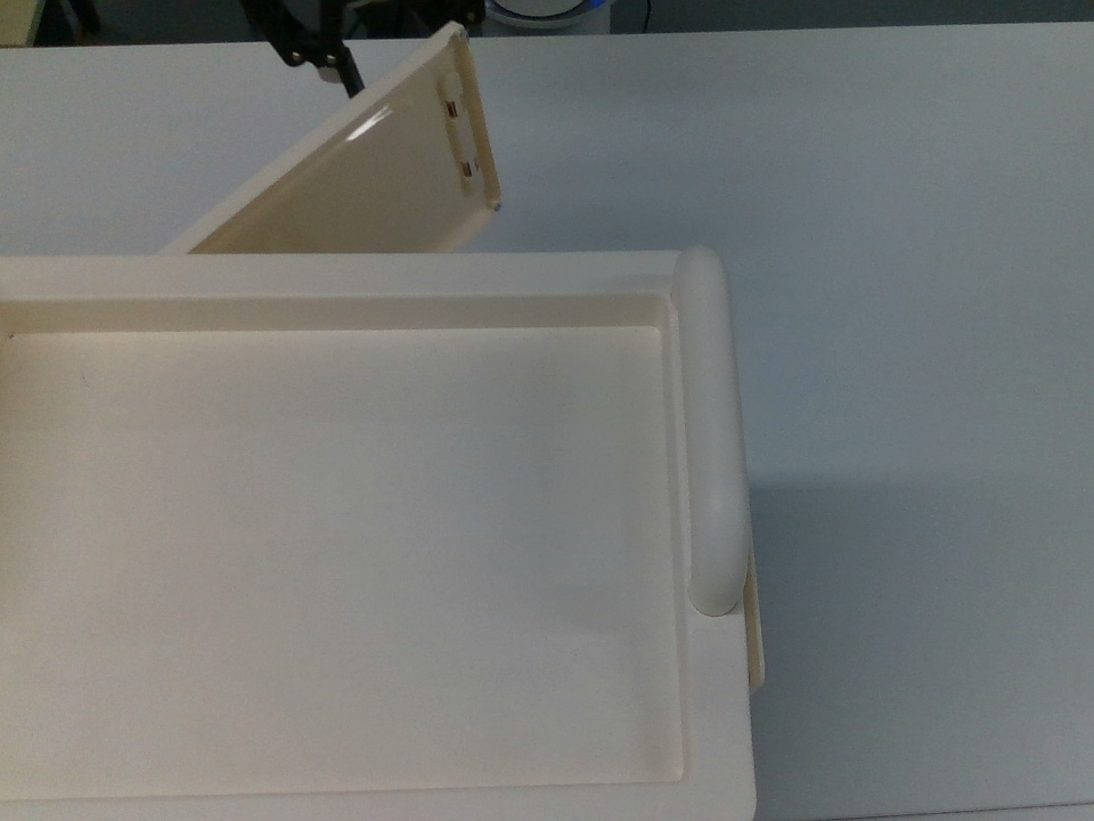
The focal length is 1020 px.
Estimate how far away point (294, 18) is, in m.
0.589
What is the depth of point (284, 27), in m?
0.572
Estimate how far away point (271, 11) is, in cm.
56.4
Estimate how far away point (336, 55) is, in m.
0.589
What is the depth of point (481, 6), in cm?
57.8
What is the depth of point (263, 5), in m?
0.561
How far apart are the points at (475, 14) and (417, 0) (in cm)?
3.4
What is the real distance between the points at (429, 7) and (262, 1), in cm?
9.0
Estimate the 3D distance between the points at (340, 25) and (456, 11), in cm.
6.6
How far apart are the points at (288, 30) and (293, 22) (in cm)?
2.1
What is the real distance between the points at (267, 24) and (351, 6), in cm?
4.8
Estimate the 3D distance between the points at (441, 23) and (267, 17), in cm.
9.6
